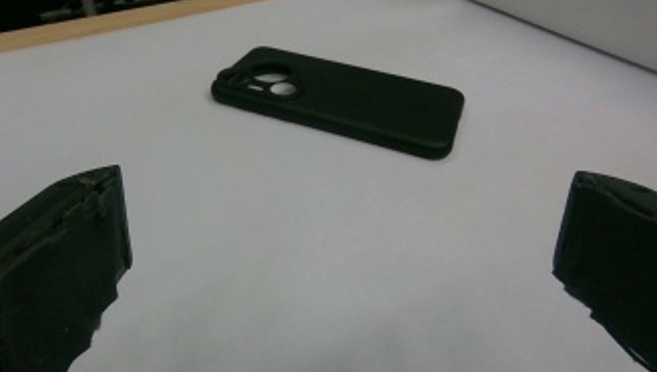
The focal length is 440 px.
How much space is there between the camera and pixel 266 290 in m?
0.189

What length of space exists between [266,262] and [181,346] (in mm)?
51

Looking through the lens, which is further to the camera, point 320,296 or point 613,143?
point 613,143

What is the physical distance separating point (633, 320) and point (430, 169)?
184 millimetres

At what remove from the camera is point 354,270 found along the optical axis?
20.1 centimetres

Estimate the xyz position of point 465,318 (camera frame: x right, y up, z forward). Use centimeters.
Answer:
(5.7, -5.5, 18.8)

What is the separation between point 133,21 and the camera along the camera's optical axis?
1.409 ft

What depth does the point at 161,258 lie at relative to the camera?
196 millimetres

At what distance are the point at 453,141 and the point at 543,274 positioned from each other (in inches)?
3.73

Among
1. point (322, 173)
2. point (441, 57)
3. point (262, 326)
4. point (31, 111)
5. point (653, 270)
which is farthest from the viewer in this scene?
point (441, 57)

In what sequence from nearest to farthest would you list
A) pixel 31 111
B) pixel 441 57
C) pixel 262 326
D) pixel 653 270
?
pixel 653 270, pixel 262 326, pixel 31 111, pixel 441 57

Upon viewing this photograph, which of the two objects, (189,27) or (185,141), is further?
(189,27)

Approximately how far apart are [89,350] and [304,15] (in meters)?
0.350

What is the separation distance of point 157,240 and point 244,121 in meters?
0.105

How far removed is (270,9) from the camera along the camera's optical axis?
0.425 metres

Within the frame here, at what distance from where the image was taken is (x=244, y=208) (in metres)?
0.223

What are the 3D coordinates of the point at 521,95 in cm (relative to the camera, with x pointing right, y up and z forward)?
(14.1, 6.7, 32.7)

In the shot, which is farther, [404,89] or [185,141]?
[404,89]

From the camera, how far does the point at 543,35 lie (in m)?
0.413

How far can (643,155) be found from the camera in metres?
0.283

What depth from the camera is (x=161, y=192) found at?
0.745 feet

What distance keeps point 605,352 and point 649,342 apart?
0.424ft

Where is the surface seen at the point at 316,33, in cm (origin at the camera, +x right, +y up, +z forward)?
(-1.1, 13.8, 38.8)
